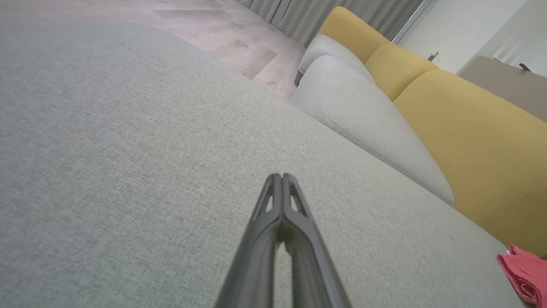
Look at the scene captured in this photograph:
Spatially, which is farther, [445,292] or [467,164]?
[467,164]

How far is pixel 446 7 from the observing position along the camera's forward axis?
7.503ft

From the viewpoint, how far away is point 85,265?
124 mm

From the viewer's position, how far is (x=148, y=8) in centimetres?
144.5

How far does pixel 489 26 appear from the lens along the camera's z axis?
5.122 ft

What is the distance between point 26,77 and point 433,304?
1.398ft

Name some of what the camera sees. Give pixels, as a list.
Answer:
- garment [546, 284]

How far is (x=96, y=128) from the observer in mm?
186

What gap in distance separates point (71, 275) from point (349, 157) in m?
0.350

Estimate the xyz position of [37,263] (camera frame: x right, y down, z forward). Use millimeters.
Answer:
(-120, 55, 114)

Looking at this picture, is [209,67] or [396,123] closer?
[209,67]

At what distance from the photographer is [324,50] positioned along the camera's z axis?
5.496 feet

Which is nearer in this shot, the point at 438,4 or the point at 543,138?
the point at 543,138

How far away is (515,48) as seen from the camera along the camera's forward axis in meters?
1.444

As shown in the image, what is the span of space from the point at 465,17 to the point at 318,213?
101.05 inches

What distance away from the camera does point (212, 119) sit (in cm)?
26.4

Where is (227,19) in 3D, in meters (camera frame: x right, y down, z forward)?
(-0.427, -1.248, 2.224)

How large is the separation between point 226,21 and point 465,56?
1.936 metres
